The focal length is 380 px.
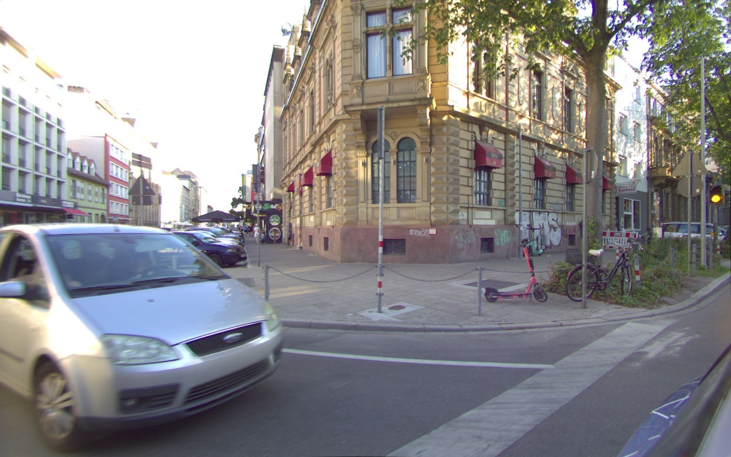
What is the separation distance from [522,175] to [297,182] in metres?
12.9

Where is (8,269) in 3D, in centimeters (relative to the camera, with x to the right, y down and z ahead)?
(-332, 41, 357)

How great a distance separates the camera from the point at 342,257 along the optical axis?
13592 mm

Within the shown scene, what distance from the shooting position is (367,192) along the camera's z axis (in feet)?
44.2

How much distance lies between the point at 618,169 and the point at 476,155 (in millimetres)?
16738

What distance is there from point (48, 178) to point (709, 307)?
5401 cm

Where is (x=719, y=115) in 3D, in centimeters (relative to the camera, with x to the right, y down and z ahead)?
(1866, -545, 1965)

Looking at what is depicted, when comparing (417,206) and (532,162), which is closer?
(417,206)

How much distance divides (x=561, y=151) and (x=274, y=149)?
21947 millimetres

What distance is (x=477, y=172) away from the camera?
14.2m

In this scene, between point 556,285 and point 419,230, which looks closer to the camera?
point 556,285

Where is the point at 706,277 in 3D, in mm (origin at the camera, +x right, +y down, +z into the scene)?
(9400, 1405, 10289)

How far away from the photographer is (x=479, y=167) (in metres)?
14.8

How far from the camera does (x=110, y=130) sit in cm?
6139

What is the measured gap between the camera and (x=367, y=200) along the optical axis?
1347 centimetres

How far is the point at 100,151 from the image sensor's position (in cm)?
5838

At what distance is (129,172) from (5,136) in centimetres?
3914

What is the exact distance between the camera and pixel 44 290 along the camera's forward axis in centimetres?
341

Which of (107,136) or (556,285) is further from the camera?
(107,136)

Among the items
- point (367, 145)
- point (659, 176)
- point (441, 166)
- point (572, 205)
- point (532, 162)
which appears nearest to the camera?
point (441, 166)

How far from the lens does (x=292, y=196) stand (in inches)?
1056

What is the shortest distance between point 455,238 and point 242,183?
134 feet

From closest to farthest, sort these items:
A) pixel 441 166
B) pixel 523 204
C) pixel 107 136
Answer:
1. pixel 441 166
2. pixel 523 204
3. pixel 107 136
